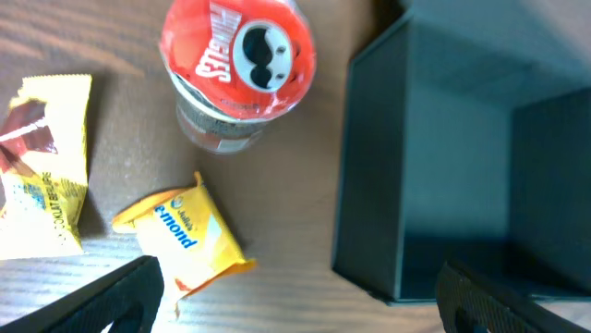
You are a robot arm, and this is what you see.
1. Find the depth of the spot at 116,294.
It's about 7.4 cm away.
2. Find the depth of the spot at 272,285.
It's about 23.0 cm away.
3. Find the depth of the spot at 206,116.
It's about 13.5 cm away.
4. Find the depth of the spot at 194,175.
It's about 21.8 cm away.
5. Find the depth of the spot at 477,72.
It's about 25.0 cm away.
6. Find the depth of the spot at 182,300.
It's about 20.8 cm away.
